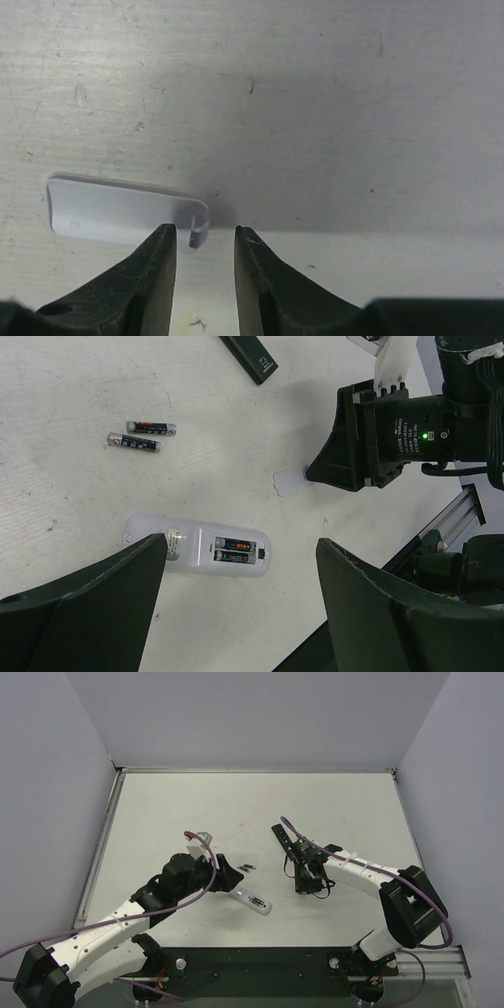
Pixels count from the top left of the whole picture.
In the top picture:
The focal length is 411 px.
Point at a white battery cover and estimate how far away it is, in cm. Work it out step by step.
Pixel: (115, 212)
Opposite edges: (47, 202), (210, 224)
Span in pixels = √((210 - 47)² + (224 - 202)²) = 164 px
Real span ≈ 6.1 cm
Depth = focal length · real span / span in pixels = 411 · 6.1 / 164 = 15.3 cm
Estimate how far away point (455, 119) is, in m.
0.13
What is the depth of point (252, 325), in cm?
9.0
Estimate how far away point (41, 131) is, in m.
0.14
